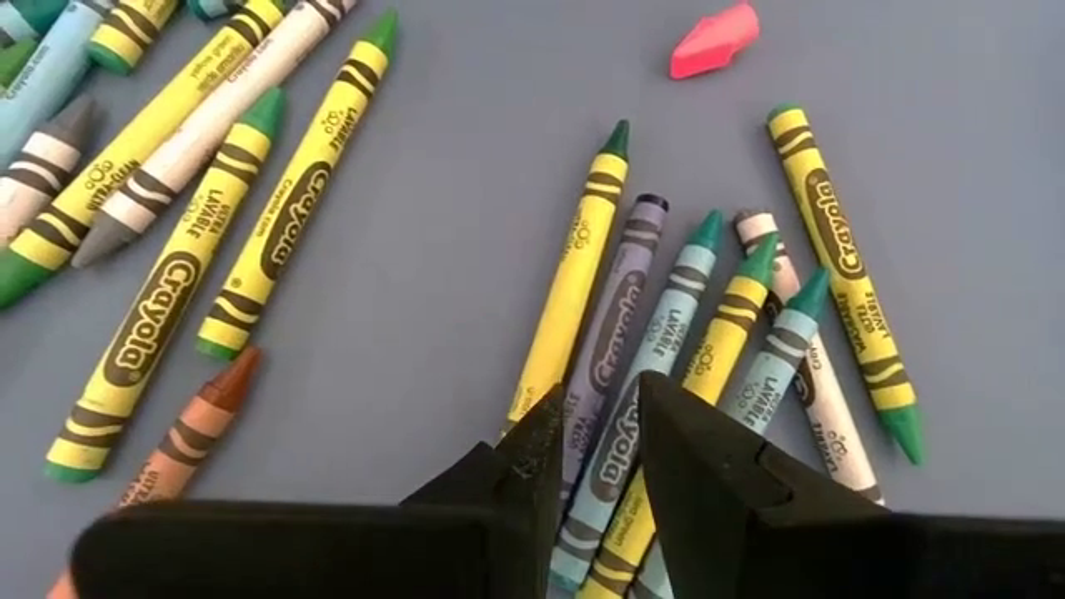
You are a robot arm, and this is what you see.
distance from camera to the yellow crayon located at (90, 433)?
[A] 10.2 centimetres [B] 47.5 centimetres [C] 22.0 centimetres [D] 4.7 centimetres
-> [A]
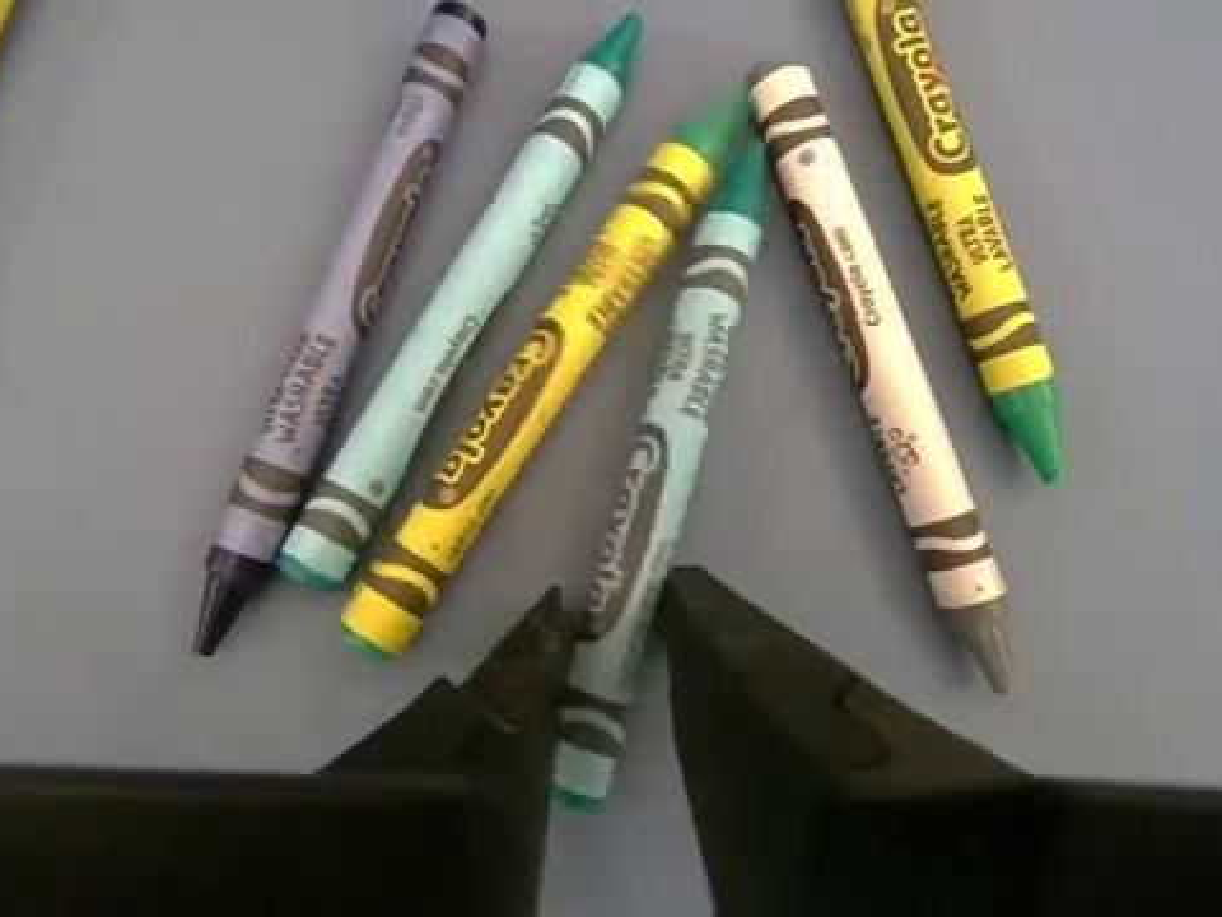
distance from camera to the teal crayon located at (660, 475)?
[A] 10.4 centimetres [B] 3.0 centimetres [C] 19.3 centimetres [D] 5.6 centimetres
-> [A]
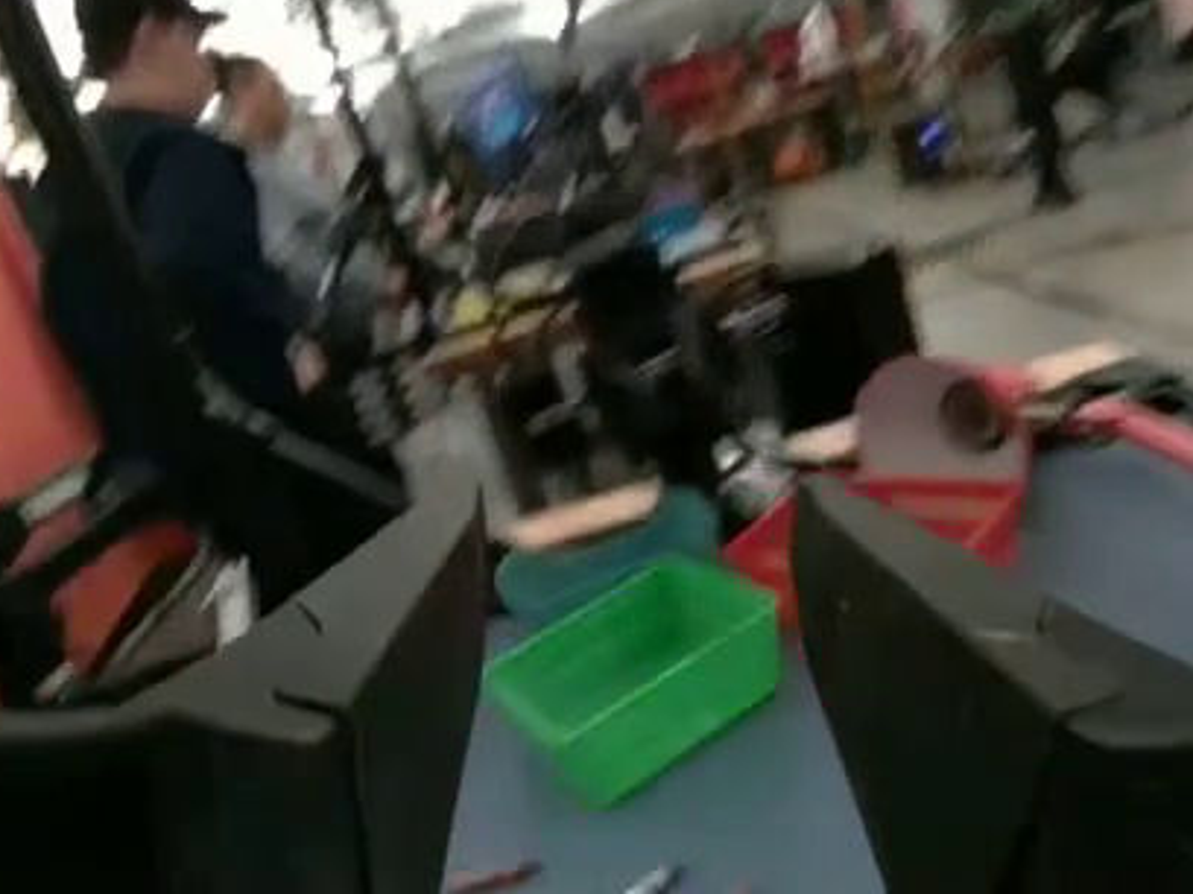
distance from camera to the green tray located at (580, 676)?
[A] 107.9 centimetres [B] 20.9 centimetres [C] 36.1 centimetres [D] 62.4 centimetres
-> [D]
